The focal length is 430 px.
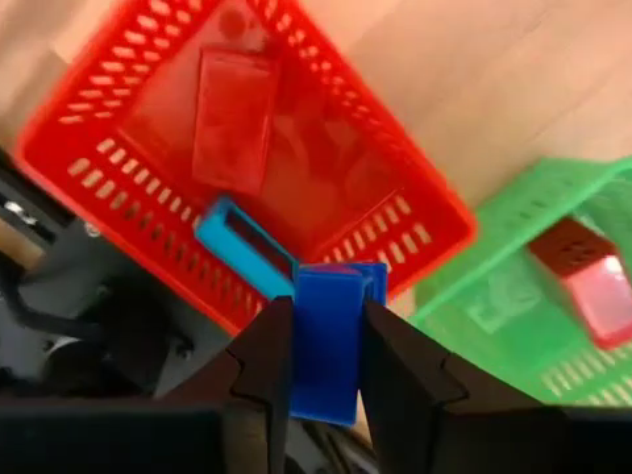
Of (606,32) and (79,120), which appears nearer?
(79,120)

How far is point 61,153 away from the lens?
0.540 feet

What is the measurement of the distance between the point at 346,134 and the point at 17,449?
0.640 ft

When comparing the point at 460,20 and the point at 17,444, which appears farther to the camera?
the point at 460,20

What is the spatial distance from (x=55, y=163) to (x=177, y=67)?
0.07 meters

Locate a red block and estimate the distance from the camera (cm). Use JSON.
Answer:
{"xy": [235, 119], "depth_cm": 18.7}

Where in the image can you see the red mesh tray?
(133, 198)

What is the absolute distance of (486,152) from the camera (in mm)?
225

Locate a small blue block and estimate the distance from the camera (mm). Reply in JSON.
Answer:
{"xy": [325, 339], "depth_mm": 93}

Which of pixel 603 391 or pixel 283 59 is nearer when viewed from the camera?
pixel 283 59

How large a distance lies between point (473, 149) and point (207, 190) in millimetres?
137

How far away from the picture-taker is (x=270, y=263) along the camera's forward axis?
0.21 m

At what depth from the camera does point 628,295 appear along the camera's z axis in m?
0.21

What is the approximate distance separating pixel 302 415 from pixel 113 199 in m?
0.13

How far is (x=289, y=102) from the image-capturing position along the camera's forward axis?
203 mm

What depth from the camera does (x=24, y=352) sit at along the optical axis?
0.23 metres

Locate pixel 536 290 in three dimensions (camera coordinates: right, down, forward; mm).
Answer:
(127, 31, 256)

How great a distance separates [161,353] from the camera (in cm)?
20.1

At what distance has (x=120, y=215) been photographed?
176 mm

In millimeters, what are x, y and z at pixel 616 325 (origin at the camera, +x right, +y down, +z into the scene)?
(146, 43, 218)
